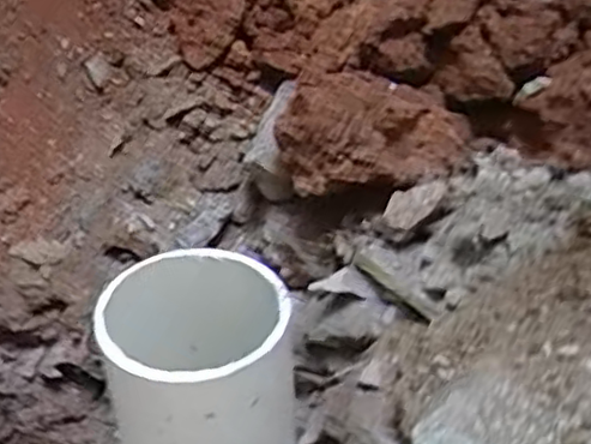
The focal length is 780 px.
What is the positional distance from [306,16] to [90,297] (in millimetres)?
289

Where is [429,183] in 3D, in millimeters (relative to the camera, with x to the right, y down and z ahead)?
(90, -27, 546)

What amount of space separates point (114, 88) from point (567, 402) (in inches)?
17.35

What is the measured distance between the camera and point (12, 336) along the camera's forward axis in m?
0.634

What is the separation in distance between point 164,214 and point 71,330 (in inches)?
4.95

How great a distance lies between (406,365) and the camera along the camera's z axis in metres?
0.482

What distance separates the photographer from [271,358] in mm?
333

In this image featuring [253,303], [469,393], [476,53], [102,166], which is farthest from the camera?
[102,166]

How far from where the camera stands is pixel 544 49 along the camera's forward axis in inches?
23.00

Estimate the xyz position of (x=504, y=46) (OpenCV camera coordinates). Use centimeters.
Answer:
(14.9, -12.8, 58.6)

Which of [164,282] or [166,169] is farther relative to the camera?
[166,169]

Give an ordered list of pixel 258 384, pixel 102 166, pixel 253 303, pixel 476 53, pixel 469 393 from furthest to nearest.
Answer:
1. pixel 102 166
2. pixel 476 53
3. pixel 469 393
4. pixel 253 303
5. pixel 258 384

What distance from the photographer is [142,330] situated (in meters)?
0.387

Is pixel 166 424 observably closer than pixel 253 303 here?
Yes

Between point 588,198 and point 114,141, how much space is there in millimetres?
376

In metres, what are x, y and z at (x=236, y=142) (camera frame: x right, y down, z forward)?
(-0.048, -0.064, 0.625)

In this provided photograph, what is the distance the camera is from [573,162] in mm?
562

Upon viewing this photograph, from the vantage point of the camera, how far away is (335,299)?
0.569 m

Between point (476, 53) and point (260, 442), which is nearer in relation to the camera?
point (260, 442)

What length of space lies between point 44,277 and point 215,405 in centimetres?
34.7

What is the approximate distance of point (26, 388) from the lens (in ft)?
2.114

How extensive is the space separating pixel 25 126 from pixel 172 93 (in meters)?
0.136

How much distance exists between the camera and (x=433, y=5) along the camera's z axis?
0.606 meters
